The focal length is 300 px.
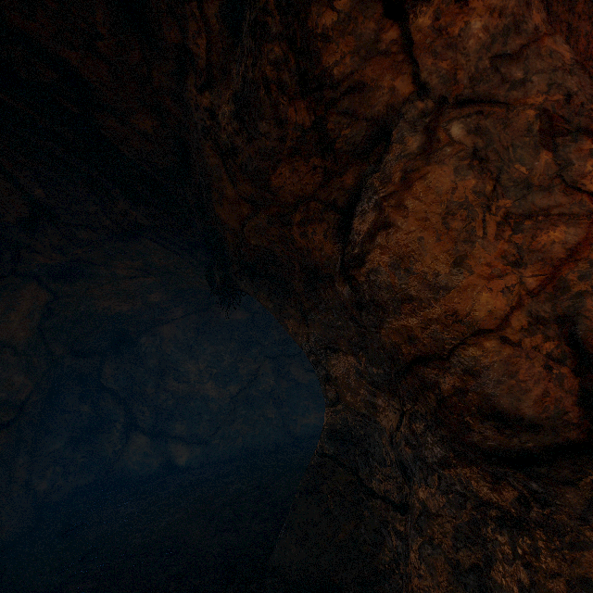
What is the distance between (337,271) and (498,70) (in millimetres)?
1383

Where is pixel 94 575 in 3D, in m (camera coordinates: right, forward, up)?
(-2.45, 3.60, -3.39)

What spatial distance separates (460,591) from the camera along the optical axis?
1662mm

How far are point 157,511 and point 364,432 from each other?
424 centimetres

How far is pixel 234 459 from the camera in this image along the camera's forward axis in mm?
7684

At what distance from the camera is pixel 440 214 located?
1497 millimetres

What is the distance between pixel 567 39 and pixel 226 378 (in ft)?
30.0

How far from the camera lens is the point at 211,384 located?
8922mm

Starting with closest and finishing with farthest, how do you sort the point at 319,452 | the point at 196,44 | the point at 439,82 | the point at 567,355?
1. the point at 567,355
2. the point at 439,82
3. the point at 196,44
4. the point at 319,452

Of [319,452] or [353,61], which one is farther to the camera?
[319,452]

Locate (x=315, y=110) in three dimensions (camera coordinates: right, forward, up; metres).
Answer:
(0.11, 1.75, 1.10)

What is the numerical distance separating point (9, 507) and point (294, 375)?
672cm

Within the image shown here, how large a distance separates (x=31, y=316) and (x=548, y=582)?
7.49m

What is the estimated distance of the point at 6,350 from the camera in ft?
17.7

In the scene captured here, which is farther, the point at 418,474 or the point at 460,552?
the point at 418,474

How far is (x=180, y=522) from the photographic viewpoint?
4664 millimetres

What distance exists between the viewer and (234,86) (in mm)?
2051

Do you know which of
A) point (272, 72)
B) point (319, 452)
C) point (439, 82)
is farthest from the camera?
point (319, 452)

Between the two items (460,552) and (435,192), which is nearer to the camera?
(435,192)

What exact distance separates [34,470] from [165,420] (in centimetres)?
283

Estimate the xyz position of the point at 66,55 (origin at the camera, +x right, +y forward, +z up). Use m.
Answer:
(-1.80, 2.32, 1.89)

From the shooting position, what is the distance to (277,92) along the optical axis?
1.72 metres

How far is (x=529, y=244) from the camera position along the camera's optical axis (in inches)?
57.4
